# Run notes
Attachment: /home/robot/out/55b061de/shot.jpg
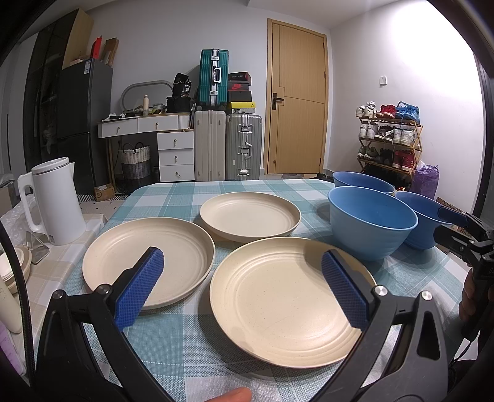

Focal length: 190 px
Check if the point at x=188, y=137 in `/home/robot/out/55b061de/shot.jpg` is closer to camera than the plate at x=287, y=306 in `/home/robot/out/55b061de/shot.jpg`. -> No
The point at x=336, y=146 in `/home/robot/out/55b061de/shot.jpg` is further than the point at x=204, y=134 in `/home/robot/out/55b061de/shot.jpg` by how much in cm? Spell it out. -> Eighty centimetres
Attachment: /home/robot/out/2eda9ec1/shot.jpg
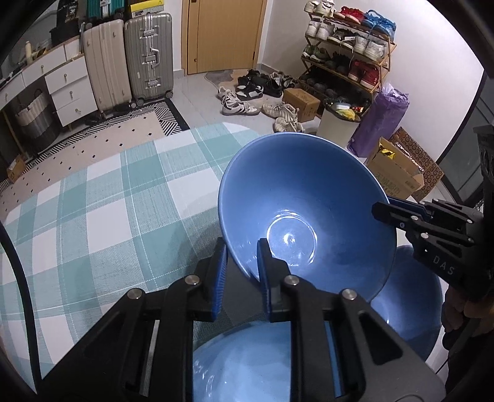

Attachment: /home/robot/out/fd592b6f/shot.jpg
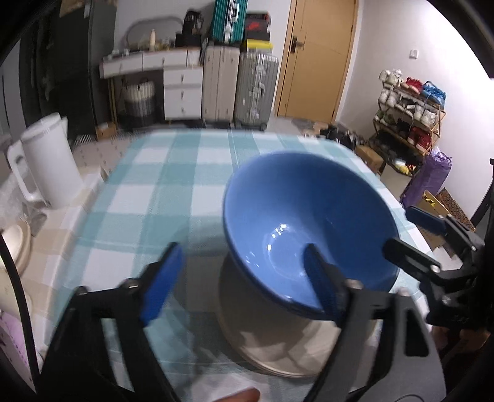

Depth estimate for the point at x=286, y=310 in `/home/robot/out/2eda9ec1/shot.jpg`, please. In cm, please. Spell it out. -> Six centimetres
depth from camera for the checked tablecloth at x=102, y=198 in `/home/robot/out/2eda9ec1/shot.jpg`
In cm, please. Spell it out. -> Twenty-five centimetres
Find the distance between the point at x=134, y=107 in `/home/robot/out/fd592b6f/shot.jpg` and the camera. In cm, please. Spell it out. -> One hundred forty-eight centimetres
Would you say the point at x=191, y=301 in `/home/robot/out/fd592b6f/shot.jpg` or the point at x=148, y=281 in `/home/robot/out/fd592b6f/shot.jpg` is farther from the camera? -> The point at x=191, y=301 in `/home/robot/out/fd592b6f/shot.jpg`
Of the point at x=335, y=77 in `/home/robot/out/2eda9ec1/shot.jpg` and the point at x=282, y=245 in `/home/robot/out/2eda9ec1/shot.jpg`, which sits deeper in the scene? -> The point at x=335, y=77 in `/home/robot/out/2eda9ec1/shot.jpg`
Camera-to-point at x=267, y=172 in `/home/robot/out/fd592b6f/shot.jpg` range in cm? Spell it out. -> Twenty-one centimetres
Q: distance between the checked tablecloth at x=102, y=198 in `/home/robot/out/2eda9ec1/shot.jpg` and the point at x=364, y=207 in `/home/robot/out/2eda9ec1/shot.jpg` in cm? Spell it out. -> Thirty-eight centimetres
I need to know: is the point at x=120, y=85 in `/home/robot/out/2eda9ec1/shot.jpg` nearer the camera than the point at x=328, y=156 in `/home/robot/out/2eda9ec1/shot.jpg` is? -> No
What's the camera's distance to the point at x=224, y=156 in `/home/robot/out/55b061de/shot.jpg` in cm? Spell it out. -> One hundred eighty-eight centimetres
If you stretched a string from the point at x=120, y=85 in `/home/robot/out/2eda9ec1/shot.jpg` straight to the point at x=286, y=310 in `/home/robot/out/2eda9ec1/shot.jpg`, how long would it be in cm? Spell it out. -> One hundred seventy-one centimetres
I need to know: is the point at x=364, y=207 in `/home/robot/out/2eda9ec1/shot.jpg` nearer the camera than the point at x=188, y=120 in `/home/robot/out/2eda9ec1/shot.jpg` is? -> Yes
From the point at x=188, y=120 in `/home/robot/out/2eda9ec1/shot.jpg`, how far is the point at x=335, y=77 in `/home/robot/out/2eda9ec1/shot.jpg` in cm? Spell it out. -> One hundred thirty centimetres
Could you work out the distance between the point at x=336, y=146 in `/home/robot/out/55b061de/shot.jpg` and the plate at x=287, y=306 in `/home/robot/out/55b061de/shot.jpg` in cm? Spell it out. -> Two hundred eighty-seven centimetres
